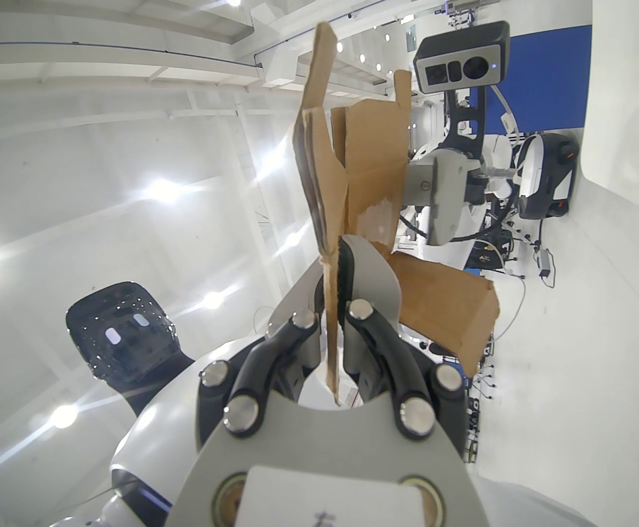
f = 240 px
the spot at (148,475) range from camera (m) = 0.25
the spot at (227,281) camera range (m) = 4.77
the spot at (90,391) distance to camera (m) = 3.20
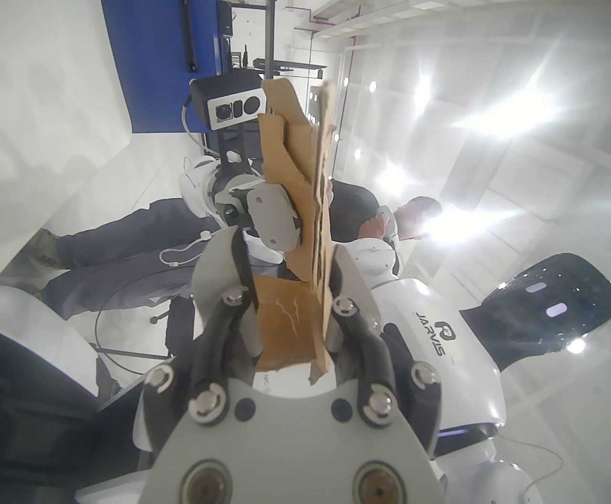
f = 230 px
the spot at (512,76) range from camera (m) = 3.20
the spot at (445,140) camera range (m) = 4.25
the spot at (363,484) distance to camera (m) = 0.05
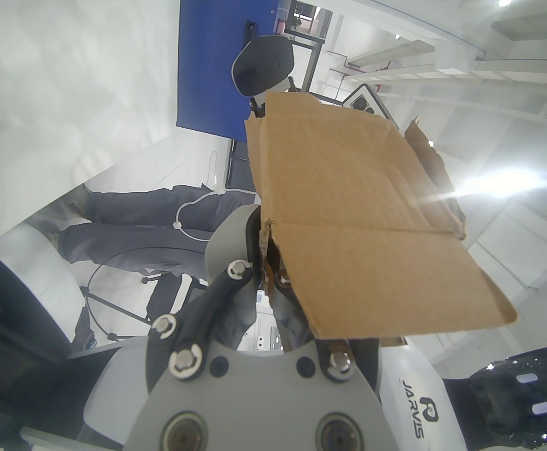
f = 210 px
the spot at (241,155) range from camera (m) = 4.10
the spot at (125,346) camera range (m) = 0.41
the spot at (316,242) distance to camera (m) = 0.08
